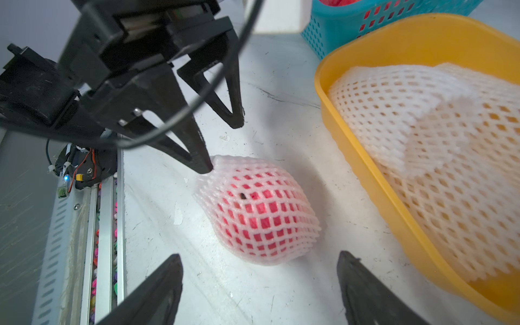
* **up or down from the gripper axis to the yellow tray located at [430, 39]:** Up.
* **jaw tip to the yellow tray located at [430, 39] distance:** 28.3 centimeters.
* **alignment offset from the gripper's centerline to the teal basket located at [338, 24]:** Right by 8.5 centimeters, up by 12.1 centimeters.
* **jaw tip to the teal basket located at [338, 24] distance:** 22.6 centimeters.
